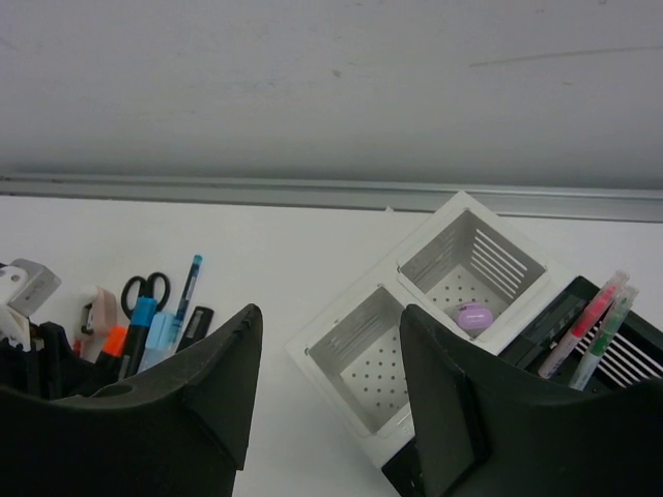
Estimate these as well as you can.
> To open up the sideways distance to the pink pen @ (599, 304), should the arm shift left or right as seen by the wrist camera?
left
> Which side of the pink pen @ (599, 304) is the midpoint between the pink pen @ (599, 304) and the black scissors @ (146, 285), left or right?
left
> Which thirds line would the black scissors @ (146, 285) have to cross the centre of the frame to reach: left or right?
right
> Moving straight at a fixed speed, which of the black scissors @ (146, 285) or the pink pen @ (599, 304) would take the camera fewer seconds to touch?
the pink pen
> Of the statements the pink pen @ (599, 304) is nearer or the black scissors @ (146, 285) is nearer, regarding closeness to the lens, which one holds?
the pink pen is nearer
